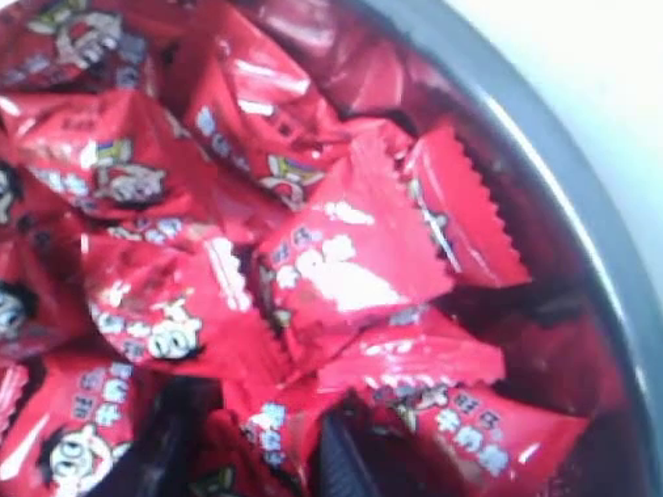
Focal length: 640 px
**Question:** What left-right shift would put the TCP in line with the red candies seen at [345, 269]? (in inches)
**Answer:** 0.6 inches right.

